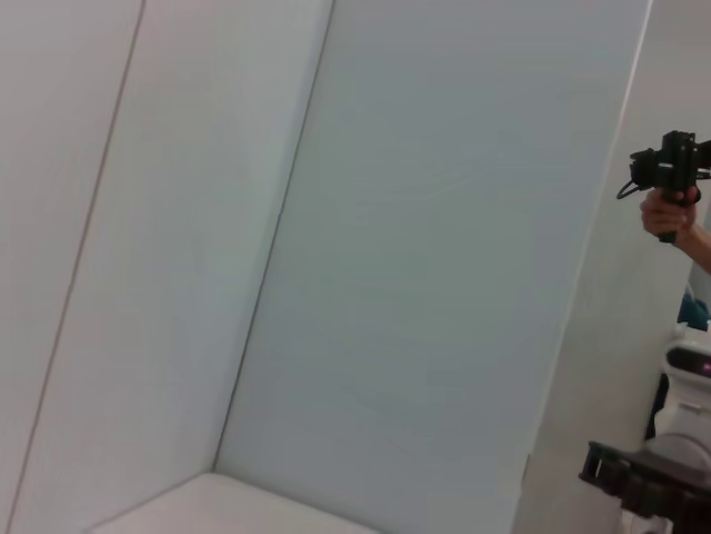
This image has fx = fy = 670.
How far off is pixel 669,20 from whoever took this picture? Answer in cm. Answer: Looks like 182.6 cm.
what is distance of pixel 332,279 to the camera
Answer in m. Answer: That's 0.893 m.
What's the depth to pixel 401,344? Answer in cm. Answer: It's 87.1 cm away.
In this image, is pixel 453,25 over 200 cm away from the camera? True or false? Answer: False.
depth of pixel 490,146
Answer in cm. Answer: Estimated at 85.5 cm.
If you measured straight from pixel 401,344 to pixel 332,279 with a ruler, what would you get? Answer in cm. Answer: About 12.4 cm.
